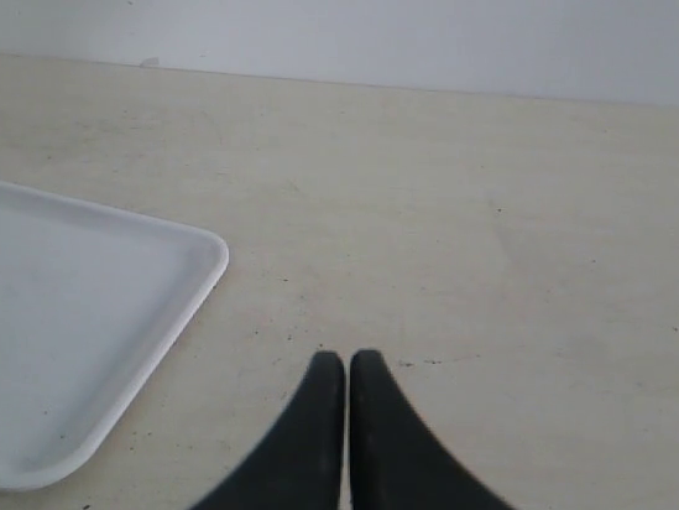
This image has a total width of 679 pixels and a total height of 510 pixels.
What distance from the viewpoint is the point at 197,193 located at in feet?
1.552

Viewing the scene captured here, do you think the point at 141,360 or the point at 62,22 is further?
the point at 62,22

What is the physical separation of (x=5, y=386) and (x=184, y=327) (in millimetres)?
92

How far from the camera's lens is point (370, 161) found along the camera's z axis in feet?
1.733

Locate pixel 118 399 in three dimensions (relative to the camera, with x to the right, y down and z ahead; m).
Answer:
(-0.111, 0.072, 0.314)

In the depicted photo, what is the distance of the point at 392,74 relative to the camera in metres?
0.651

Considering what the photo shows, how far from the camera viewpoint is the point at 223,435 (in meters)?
0.306

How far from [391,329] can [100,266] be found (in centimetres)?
19.0

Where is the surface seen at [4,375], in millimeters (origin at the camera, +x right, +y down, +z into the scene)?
(-174, 62, 327)

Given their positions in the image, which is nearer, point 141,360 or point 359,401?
point 359,401

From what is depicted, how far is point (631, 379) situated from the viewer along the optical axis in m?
0.347

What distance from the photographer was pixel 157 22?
63.2 cm

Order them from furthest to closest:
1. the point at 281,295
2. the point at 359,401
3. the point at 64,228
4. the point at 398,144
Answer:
the point at 398,144, the point at 64,228, the point at 281,295, the point at 359,401

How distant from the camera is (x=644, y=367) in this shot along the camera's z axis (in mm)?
355

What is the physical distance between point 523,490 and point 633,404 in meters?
0.090

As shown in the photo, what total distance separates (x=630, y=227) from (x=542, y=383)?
0.193 metres

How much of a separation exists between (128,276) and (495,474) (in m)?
0.247

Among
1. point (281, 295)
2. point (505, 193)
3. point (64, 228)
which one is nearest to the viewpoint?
point (281, 295)

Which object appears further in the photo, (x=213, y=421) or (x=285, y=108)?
(x=285, y=108)

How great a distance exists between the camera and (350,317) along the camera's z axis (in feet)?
1.228

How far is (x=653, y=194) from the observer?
51.0cm

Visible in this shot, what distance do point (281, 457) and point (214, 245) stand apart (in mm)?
342

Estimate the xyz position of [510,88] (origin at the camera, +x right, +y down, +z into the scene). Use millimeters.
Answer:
(185, -180, 652)
